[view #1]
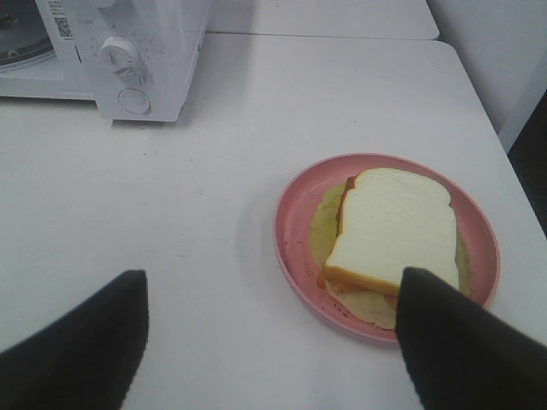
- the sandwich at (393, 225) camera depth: 37.9 cm.
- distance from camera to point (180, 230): 43.6 cm.
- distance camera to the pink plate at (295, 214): 43.9 cm.
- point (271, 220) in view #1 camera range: 44.7 cm.
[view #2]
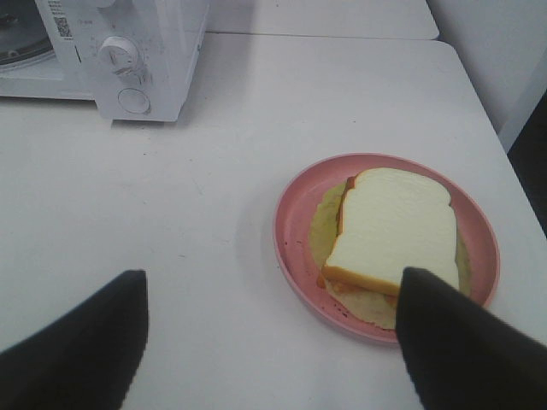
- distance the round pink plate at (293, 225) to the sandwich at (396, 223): 10.3 cm.
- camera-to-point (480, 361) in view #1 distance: 8.0 cm.
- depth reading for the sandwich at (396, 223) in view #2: 38.0 cm.
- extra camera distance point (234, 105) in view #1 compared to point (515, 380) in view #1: 50.5 cm.
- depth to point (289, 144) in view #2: 52.6 cm.
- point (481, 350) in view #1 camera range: 8.0 cm.
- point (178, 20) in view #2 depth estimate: 50.0 cm.
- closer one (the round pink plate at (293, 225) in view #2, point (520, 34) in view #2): The round pink plate at (293, 225) in view #2.
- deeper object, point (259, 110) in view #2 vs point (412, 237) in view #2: Point (259, 110) in view #2.
